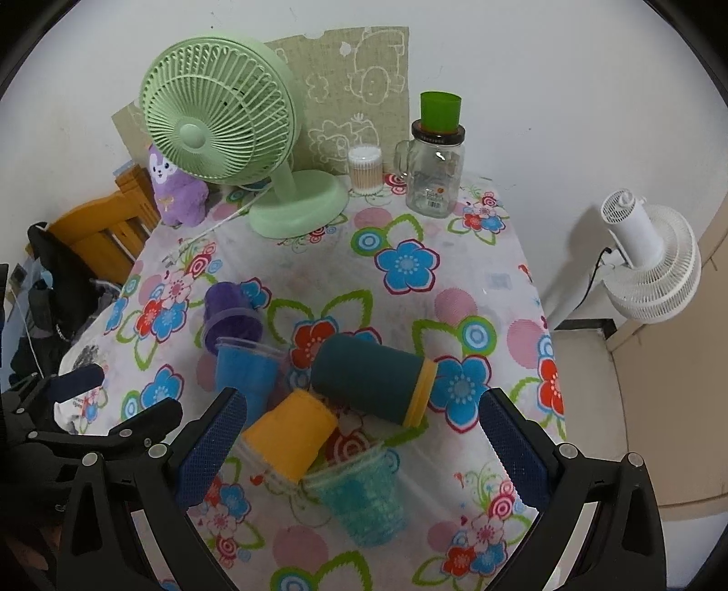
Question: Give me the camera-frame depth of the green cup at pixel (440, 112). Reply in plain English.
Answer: It's roughly 0.269 meters from the lens.

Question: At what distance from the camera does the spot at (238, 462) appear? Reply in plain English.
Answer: That's 0.249 meters.

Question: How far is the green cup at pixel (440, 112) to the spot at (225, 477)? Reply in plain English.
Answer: ~0.490 meters

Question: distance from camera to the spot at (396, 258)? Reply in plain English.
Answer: Approximately 0.368 meters.

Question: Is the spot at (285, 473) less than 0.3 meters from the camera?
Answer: Yes.

